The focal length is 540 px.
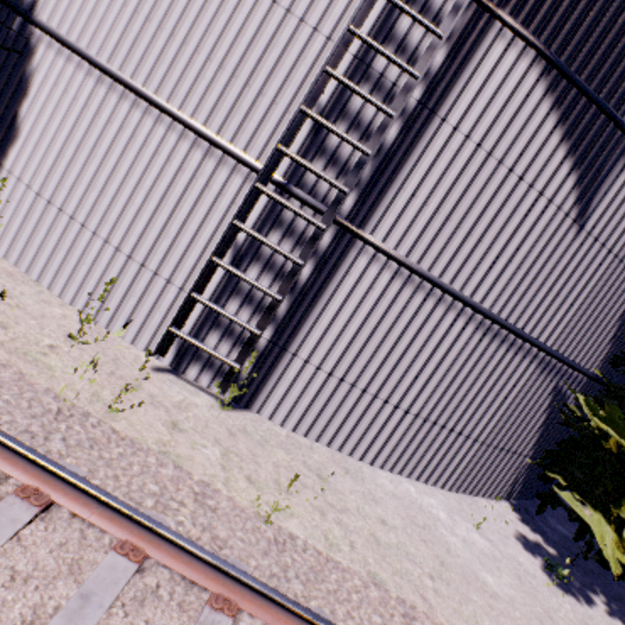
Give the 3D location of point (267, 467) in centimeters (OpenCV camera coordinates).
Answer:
(-47, 180, 647)

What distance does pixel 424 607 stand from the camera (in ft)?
18.3

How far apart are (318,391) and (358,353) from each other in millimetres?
750

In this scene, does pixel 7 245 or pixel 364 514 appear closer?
pixel 364 514

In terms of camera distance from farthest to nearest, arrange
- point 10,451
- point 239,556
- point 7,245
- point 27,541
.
point 7,245 > point 239,556 > point 10,451 > point 27,541

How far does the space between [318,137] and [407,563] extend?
513 cm

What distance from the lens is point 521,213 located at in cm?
691

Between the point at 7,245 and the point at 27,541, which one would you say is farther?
the point at 7,245

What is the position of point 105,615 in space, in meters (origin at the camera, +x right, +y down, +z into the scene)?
(-1.25, 1.90, 3.65)

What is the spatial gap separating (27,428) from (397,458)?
4932 millimetres

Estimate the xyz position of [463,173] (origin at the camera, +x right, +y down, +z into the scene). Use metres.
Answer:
(1.95, -1.78, 6.65)

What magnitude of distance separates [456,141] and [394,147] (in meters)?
0.79

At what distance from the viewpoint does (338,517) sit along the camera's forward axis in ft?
20.5

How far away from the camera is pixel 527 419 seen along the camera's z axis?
8.58 metres

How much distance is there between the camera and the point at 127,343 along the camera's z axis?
24.3 ft

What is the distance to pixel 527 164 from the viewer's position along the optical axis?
22.0 feet

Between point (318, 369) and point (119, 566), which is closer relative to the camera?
point (119, 566)

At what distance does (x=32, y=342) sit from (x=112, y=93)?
3162 mm

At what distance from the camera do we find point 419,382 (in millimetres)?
7572

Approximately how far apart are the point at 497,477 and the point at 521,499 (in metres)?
1.49

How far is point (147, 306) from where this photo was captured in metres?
7.33

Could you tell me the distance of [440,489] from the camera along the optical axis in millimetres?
8476

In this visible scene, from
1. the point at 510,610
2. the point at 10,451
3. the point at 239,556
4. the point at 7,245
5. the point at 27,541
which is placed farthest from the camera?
the point at 7,245
